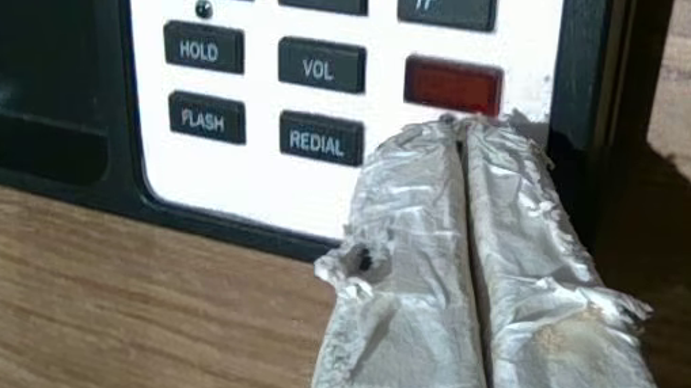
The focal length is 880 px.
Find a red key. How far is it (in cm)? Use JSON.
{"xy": [454, 82], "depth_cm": 13.4}
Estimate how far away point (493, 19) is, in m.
0.128
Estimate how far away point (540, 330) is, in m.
0.088
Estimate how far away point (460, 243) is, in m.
0.100
